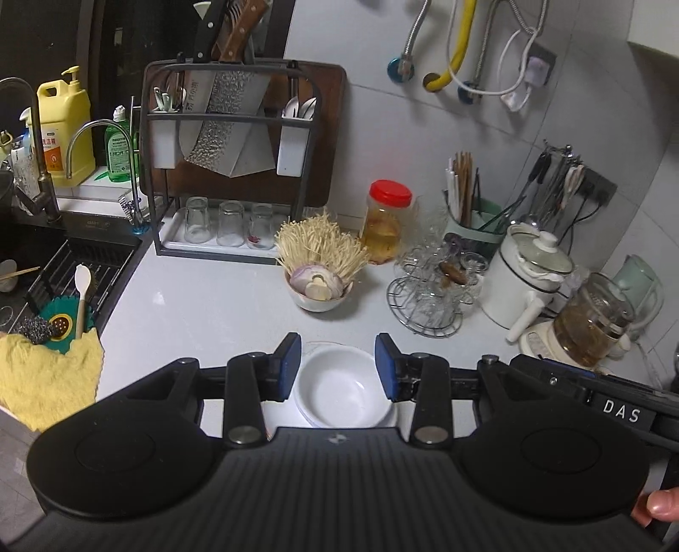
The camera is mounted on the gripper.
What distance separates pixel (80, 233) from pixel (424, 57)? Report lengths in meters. approximately 0.879 meters
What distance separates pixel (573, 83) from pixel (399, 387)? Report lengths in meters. approximately 0.876 meters
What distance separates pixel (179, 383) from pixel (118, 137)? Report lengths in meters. approximately 0.821 meters
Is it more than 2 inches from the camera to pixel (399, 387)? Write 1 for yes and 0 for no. 1
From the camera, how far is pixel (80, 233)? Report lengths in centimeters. approximately 58.2 centimeters
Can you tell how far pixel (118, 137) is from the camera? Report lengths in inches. approximately 24.0 inches
